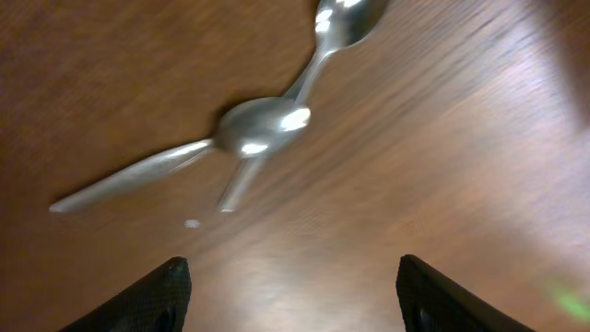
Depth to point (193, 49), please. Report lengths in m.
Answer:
0.134 meters
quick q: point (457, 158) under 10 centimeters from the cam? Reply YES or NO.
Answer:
NO
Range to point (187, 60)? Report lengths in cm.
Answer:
13.5 centimeters
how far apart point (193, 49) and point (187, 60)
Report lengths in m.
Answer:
0.006 meters
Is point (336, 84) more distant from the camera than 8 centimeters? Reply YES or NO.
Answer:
YES
